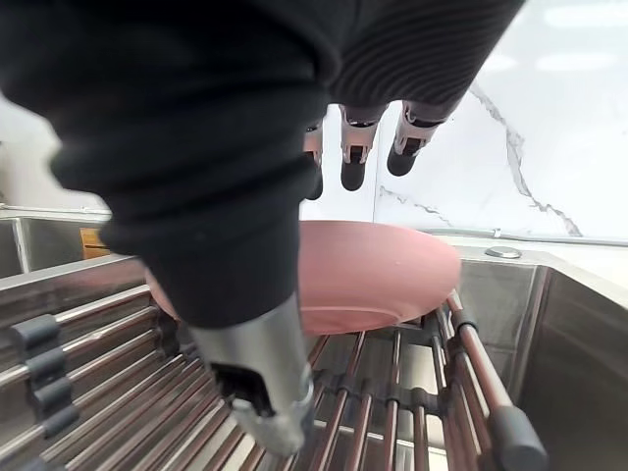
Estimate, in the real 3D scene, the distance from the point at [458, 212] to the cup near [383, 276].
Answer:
About 32.0 cm.
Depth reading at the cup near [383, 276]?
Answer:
About 10.7 cm.
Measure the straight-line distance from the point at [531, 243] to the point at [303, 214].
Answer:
About 28.7 cm.
